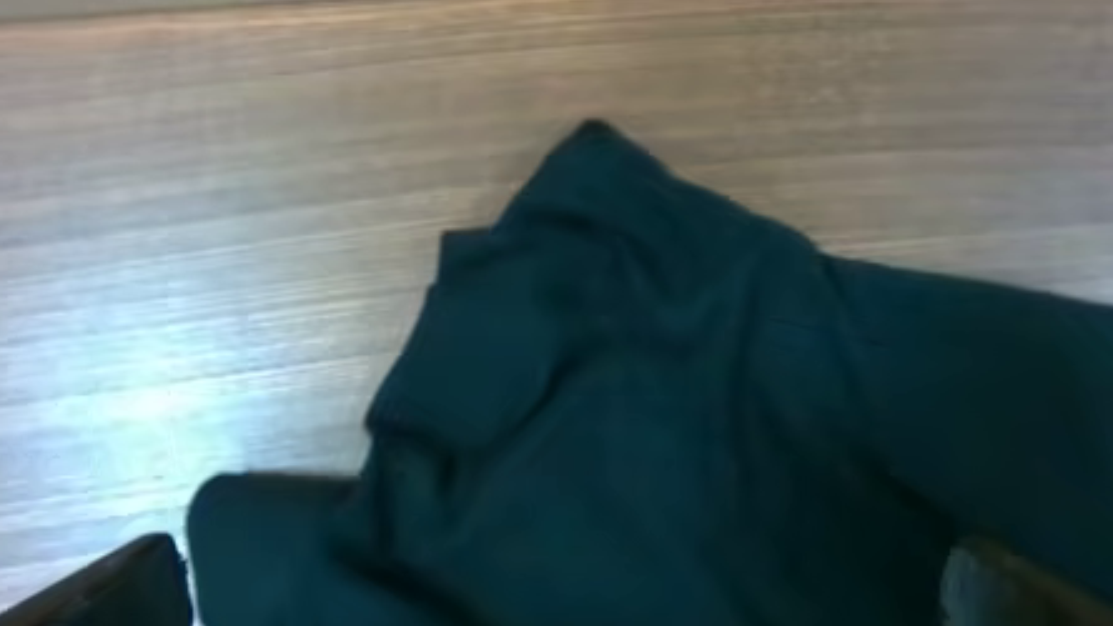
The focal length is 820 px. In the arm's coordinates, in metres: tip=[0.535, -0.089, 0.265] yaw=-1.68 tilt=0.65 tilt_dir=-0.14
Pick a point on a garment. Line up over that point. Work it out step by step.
Garment: at (705, 419)
Spot straight below the gripper: (549, 483)
Offset right in the image: about 0.068 m
Offset up in the image: about 0.029 m
Image right, in the arm's axes = (cos(yaw), sin(yaw)) = (cos(-1.68), sin(-1.68)) = (-0.109, -0.994)
Image up, in the arm's axes = (-sin(yaw), cos(yaw)) = (0.994, -0.109)
Move = offset right * image right + offset up * image up = 0.068 * (-0.109, -0.994) + 0.029 * (0.994, -0.109) = (0.021, -0.071) m
New position = tip + move = (0.535, -0.089) + (0.021, -0.071) = (0.556, -0.160) m
Length of the move = sqrt(0.021^2 + (-0.071)^2) = 0.074 m
Lined up before moving (within 0.02 m)? 0.074 >= 0.02, so no
